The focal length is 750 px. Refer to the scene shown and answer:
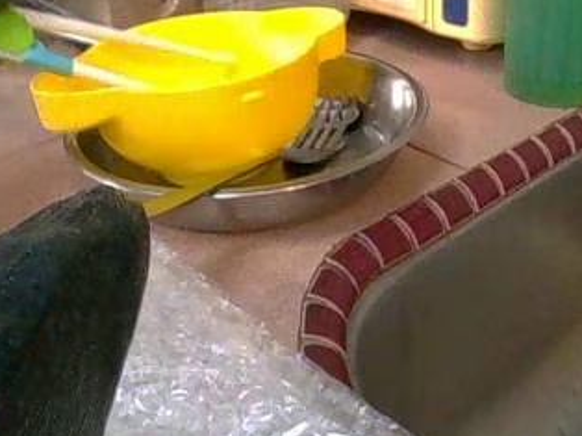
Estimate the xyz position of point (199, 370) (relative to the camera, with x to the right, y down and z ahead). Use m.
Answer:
(-0.025, 0.042, 0.211)

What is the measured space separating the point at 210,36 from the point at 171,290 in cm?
16.4

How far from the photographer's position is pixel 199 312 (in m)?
0.235

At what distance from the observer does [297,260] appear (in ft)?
0.927

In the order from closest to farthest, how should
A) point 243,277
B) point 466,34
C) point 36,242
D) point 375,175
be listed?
point 36,242, point 243,277, point 375,175, point 466,34

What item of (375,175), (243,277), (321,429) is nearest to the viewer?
(321,429)

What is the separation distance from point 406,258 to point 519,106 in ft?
0.445

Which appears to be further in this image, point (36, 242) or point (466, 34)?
point (466, 34)

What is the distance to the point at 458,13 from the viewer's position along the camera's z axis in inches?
15.96

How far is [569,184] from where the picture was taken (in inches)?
14.16

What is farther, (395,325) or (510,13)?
(510,13)

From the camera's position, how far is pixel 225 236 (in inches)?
11.72

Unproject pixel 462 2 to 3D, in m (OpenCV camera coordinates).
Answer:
(0.095, -0.119, 0.400)

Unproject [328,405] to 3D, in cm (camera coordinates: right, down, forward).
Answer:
(1.0, 4.8, 19.2)

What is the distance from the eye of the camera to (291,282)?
0.272 m

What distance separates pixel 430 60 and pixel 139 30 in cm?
17.8

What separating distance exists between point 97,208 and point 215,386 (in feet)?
0.392

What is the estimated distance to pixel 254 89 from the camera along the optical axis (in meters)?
0.290

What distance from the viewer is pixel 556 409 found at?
1.290ft

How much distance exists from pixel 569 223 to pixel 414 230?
11.4 centimetres

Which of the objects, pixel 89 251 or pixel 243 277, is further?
pixel 243 277

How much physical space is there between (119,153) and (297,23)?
105 mm

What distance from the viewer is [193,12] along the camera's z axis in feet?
1.569
